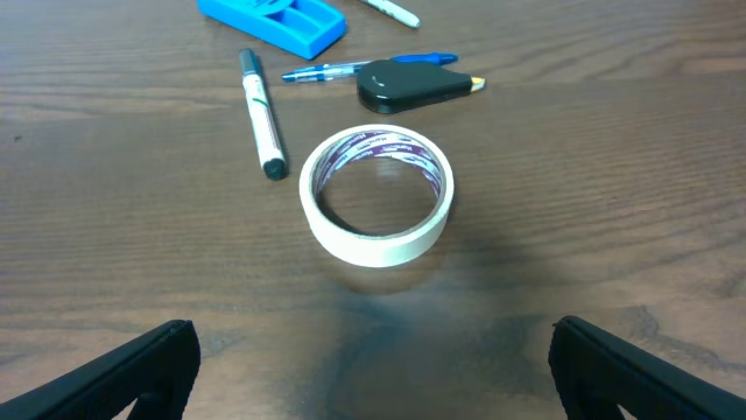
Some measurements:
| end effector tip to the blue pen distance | 0.26 m |
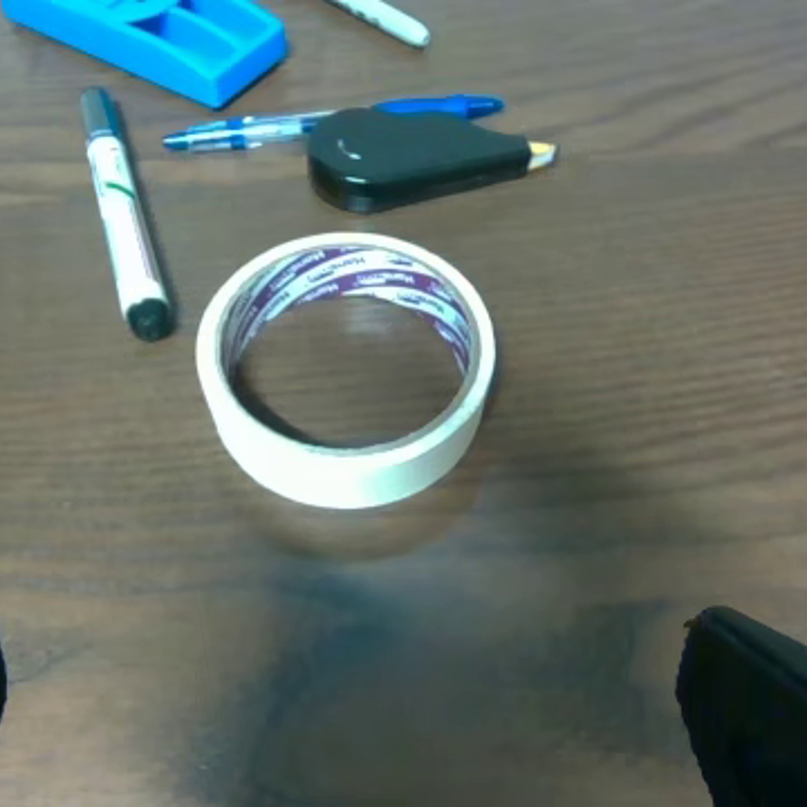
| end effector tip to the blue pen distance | 0.26 m |
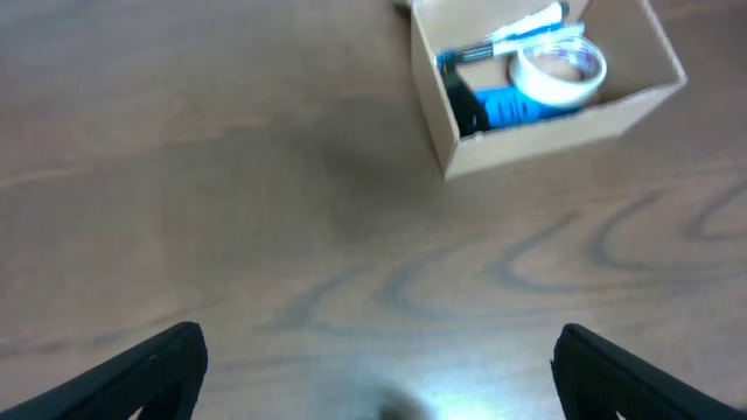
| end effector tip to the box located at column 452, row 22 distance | 0.36 m |
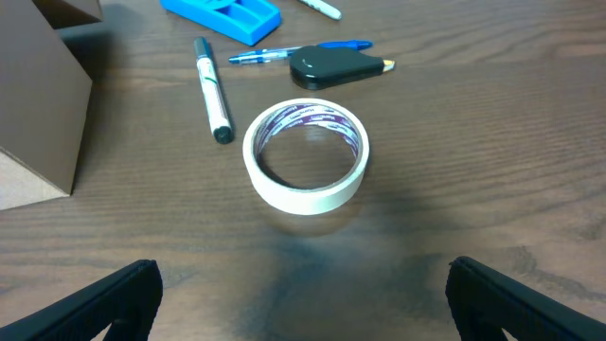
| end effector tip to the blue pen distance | 0.26 m |
